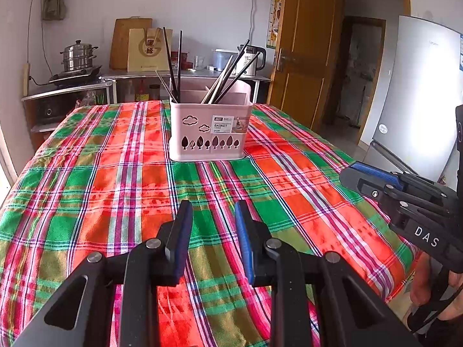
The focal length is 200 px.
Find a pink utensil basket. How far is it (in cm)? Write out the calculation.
Position in the image: (205, 132)
Opposite edges: (171, 119), (249, 121)
Apparent size = √((249 − 171)² + (121 − 119)²) = 78 px
True size ≈ 13.9 cm
Depth = focal length × true size / apparent size = 200 × 13.9 / 78 = 35.6 cm
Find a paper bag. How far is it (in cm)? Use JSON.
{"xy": [147, 46], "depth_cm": 117.0}
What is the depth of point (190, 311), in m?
0.141
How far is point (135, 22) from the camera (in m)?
1.226
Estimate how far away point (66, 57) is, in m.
0.957
